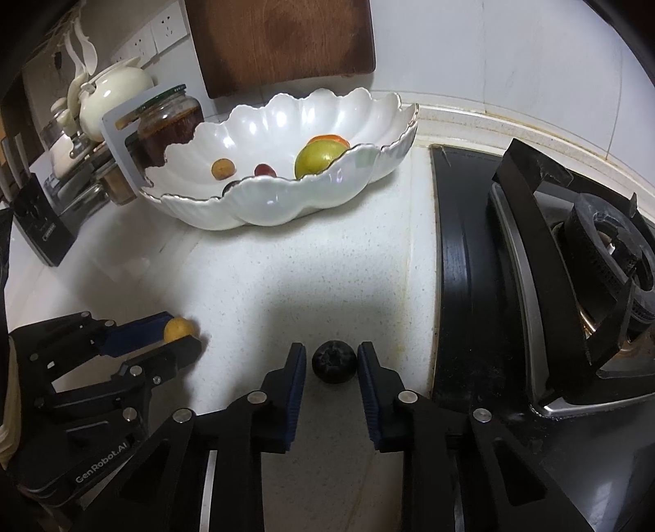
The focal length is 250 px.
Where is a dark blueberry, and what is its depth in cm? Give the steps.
Position in the image: (334, 362)
Endpoints: (334, 340), (334, 384)
Size in pixels = 384 - 340 = 44 px
Actual size ≈ 2.2 cm
Depth = focal length × actual size / size in pixels = 250 × 2.2 / 44 = 12.5 cm
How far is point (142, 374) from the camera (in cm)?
9.1
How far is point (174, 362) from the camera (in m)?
0.11
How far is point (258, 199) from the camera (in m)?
0.14
